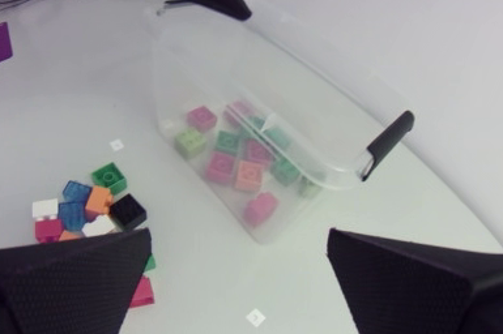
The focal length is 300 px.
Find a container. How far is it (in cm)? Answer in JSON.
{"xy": [278, 121], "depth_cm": 20.4}
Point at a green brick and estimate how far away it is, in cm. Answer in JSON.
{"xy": [107, 176], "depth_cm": 32.7}
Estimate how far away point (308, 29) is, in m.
0.35
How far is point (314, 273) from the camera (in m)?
0.33
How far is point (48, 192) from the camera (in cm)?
31.0
